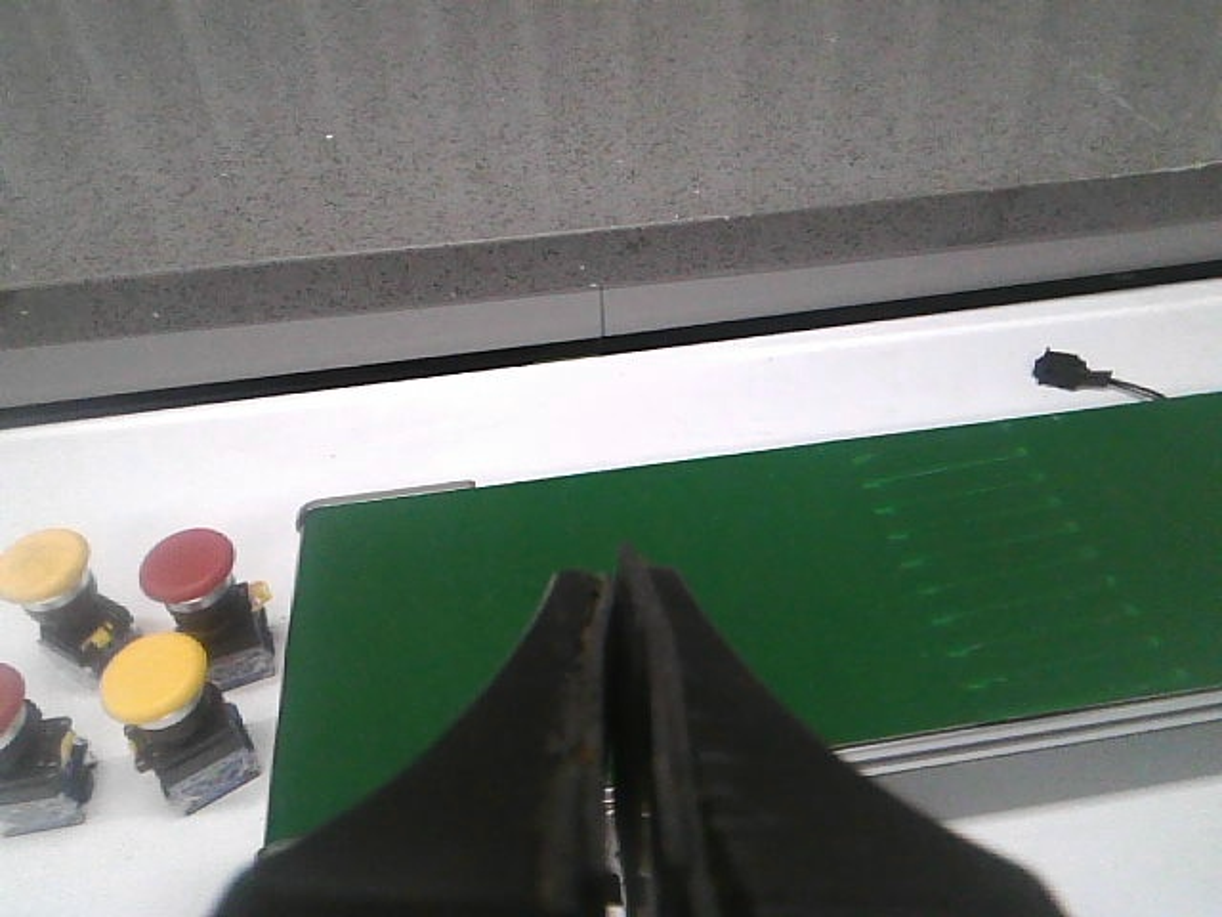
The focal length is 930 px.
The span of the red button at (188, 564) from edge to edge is 3.7 cm.
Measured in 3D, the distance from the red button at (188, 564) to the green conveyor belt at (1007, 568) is 33.8 cm.
